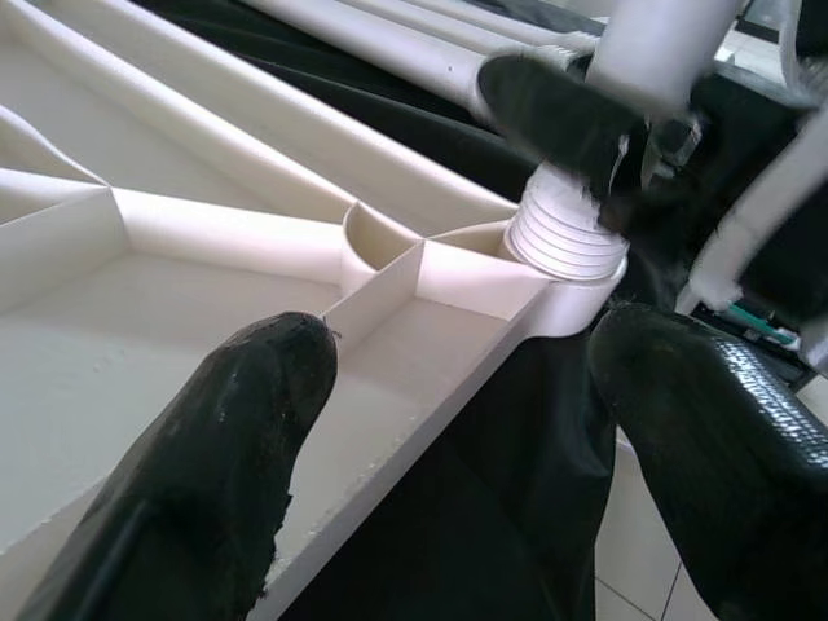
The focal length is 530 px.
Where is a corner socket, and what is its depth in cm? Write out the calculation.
Location: (564, 238)
Edges: (519, 204), (622, 261)
Size in pixels = sqrt((622 - 519)**2 + (261 - 204)**2) = 118 px
Real size ~ 5.4 cm
Depth = focal length * real size / size in pixels = 530 * 5.4 / 118 = 24.3 cm
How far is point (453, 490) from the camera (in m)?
0.189
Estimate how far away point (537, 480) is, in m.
0.204
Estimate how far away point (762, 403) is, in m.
0.064
